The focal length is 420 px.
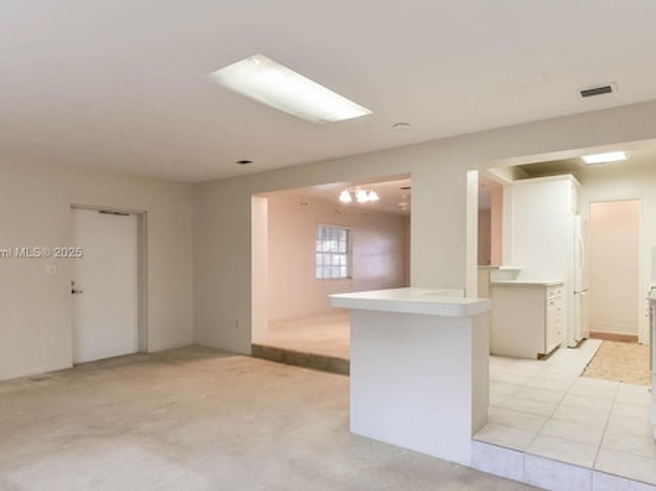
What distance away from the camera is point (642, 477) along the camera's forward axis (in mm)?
2035

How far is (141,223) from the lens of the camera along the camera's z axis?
6154 mm

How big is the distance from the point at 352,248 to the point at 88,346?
5422mm

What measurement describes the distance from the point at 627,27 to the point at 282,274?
6.54 m

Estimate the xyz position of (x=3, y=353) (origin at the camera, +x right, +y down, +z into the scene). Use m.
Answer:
(-3.46, 1.18, 4.86)

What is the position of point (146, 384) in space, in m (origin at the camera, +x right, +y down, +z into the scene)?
(-1.84, 1.44, 4.50)

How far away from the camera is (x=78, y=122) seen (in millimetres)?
3726

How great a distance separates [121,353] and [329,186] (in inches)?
144

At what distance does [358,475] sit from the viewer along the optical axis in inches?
98.6

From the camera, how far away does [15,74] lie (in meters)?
2.81

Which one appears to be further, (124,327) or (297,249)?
(297,249)

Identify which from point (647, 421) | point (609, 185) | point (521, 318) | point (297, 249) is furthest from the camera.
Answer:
point (297, 249)

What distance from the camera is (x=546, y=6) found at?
1881mm

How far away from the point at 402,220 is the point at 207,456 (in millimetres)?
9170

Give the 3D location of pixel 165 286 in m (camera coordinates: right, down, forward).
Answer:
(-2.30, 0.59, 6.27)

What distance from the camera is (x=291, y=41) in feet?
7.54

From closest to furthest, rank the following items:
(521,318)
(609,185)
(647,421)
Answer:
(647,421)
(521,318)
(609,185)

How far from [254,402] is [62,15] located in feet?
10.2

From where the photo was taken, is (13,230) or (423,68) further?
(13,230)

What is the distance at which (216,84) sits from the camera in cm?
288

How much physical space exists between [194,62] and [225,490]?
2.46m

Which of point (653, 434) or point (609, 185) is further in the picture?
point (609, 185)

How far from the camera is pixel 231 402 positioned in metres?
3.88
